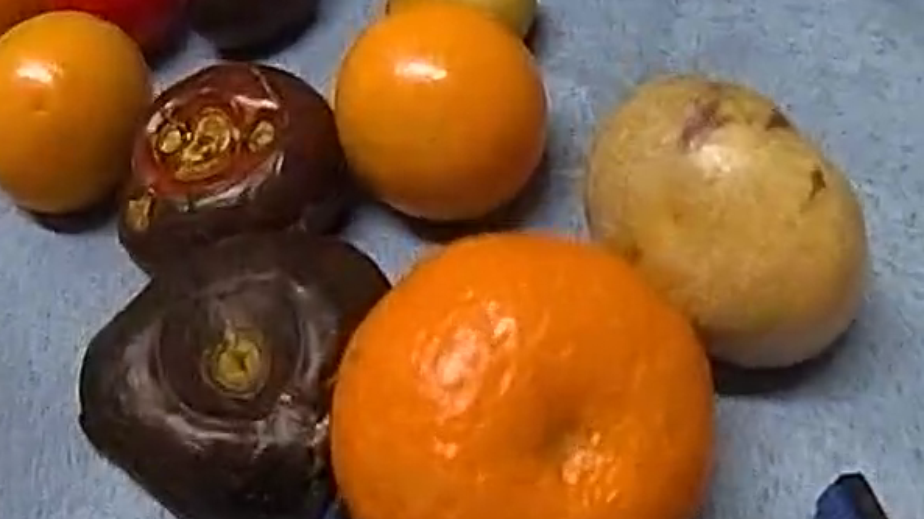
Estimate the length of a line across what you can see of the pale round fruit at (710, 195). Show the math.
Actual size ≈ 4.2 cm
Edges: (620, 105), (846, 330)
Apparent size = √((846 - 620)² + (330 - 105)²) = 319 px
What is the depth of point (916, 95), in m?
0.170
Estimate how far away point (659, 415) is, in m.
0.102
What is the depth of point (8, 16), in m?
0.189
